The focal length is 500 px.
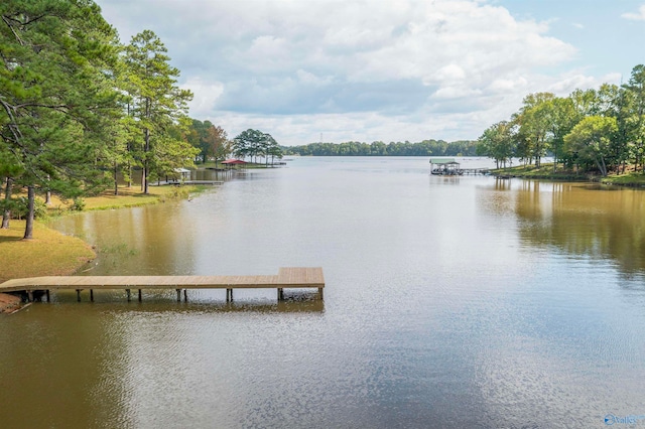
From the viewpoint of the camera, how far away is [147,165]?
48188 mm

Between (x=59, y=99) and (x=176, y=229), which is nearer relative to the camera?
(x=59, y=99)

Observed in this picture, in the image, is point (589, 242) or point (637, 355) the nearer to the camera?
point (637, 355)

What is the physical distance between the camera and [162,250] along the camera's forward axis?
953 inches

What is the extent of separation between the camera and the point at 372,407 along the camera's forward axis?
10062mm

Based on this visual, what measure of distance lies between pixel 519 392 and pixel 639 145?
73404 millimetres

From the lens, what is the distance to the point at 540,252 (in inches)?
961

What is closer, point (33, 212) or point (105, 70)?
point (33, 212)

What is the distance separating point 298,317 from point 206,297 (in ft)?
12.6

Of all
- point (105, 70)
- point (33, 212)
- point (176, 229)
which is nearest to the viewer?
point (33, 212)

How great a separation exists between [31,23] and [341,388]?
51.3 feet

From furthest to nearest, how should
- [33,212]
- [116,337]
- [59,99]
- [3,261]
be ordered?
1. [33,212]
2. [3,261]
3. [59,99]
4. [116,337]

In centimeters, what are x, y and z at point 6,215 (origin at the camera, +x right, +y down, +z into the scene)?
(-1592, 3, 2502)

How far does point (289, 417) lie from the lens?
9633mm

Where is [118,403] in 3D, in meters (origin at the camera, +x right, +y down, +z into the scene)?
(-4.15, 3.84, 10.09)

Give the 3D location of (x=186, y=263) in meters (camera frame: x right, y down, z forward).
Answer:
(-5.84, 2.11, 21.38)

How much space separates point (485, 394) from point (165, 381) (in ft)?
22.8

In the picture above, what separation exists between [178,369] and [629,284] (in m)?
16.5

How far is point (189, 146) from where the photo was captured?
5447cm

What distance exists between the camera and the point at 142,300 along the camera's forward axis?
16.7 metres

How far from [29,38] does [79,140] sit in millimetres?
4349

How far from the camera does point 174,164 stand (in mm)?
50500

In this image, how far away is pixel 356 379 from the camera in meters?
11.2
